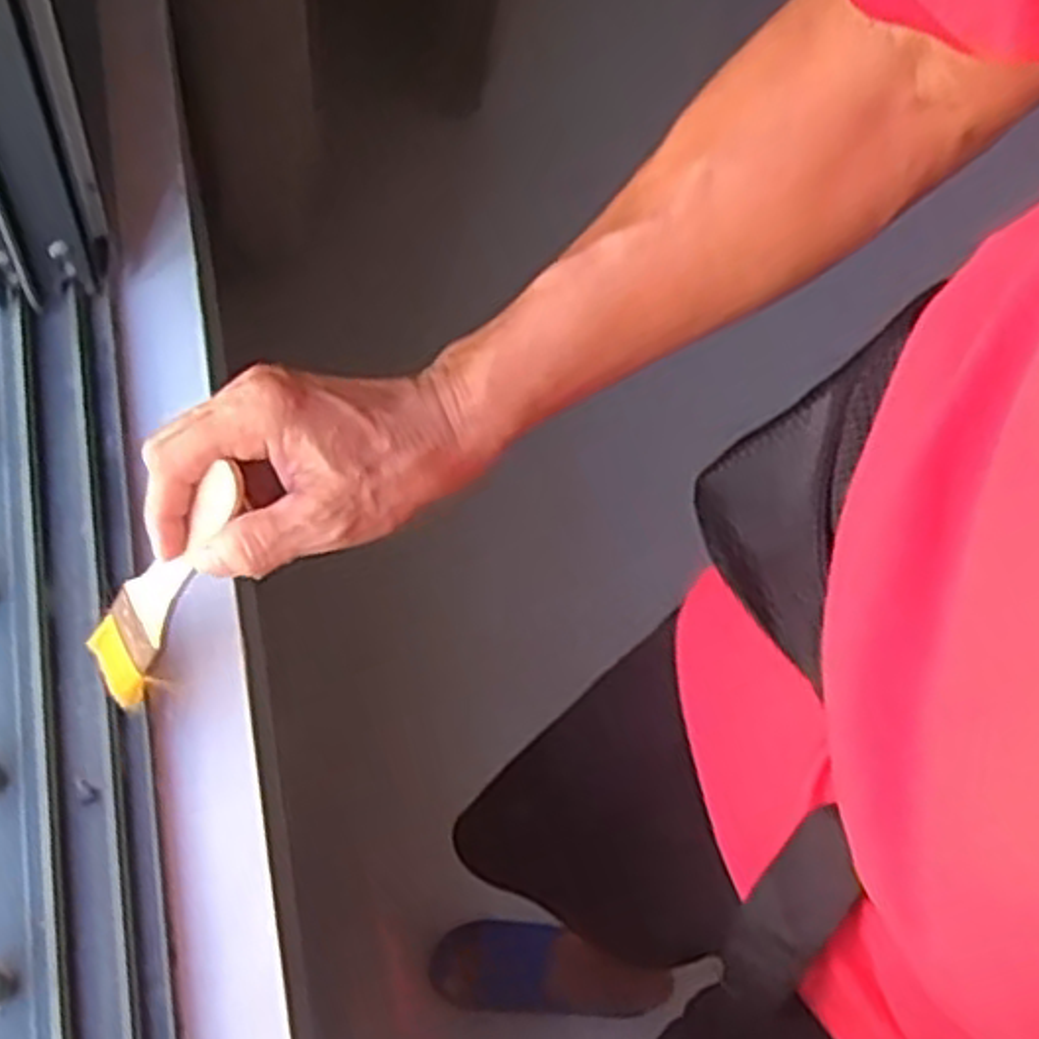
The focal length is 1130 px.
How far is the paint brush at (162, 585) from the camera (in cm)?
51.4
